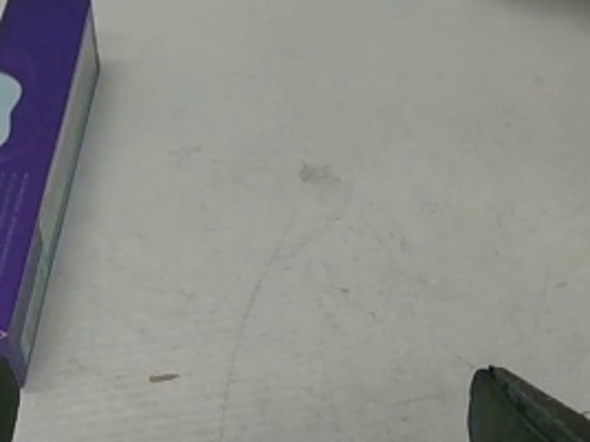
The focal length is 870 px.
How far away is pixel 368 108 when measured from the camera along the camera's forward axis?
1.493ft

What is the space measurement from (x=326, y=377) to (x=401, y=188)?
110 mm

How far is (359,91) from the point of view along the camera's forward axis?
1.516ft

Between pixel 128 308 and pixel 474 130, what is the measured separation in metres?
0.20

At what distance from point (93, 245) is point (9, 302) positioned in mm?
77

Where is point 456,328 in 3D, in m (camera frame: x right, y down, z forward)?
(0.071, 0.048, 0.383)

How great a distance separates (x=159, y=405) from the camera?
35.1 cm

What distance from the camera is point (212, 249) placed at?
0.40m

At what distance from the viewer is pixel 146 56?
465 millimetres

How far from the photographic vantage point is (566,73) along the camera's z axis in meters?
0.48

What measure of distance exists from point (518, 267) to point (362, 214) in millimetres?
77

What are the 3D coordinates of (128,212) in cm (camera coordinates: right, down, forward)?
(-7.8, -0.4, 40.6)

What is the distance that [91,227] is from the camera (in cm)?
40.0

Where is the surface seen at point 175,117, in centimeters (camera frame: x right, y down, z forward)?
(-6.1, -5.2, 44.2)

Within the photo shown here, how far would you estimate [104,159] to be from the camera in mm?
423

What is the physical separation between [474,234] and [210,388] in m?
0.15

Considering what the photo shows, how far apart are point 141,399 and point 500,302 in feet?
0.54

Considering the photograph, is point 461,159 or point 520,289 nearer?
point 520,289

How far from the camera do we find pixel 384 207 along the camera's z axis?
419 mm

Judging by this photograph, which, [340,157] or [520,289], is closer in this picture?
[520,289]
